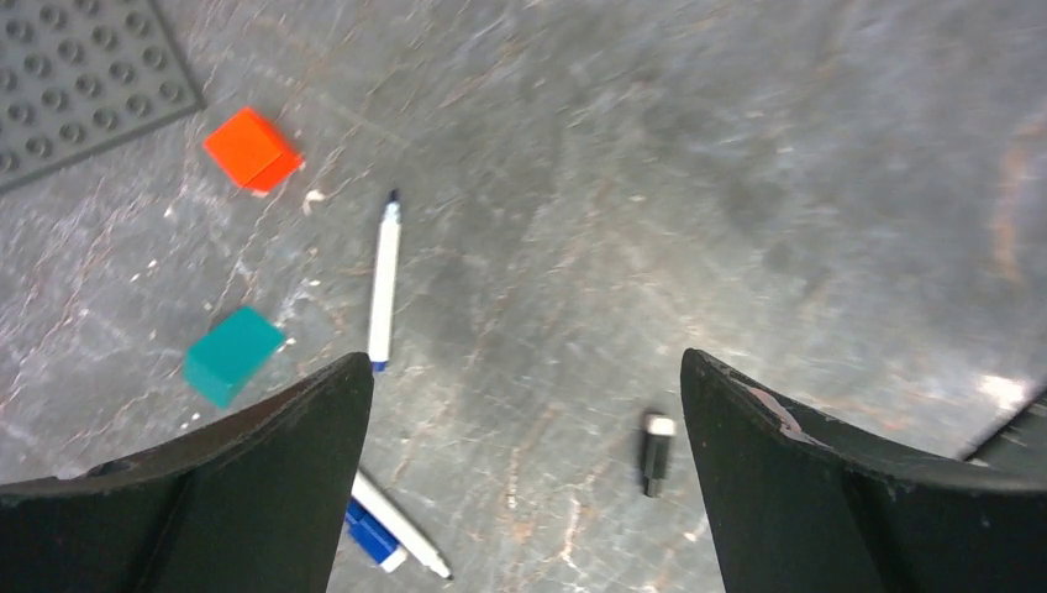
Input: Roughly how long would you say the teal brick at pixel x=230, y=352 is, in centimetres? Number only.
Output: 4
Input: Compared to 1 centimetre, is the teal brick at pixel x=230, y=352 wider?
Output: Yes
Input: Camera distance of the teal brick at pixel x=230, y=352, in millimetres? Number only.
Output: 247
